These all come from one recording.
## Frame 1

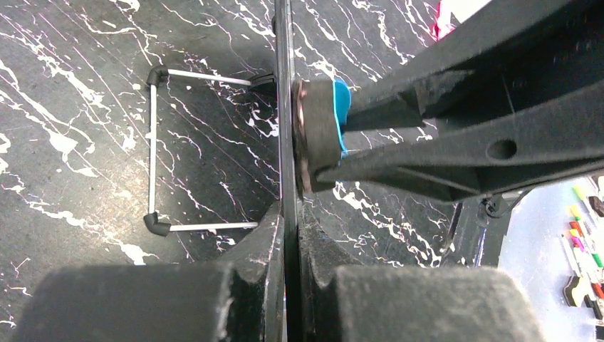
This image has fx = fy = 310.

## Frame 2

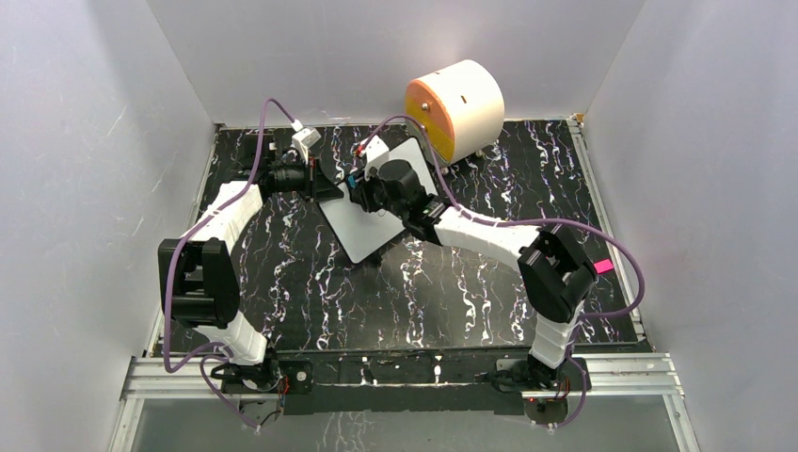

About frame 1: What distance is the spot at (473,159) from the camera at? Roughly 4.6 inches.
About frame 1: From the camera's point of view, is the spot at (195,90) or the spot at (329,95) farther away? I'd go with the spot at (195,90).
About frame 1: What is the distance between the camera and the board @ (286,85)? I'd say 5.1 inches.
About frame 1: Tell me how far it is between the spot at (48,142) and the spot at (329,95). Roughly 9.6 inches.
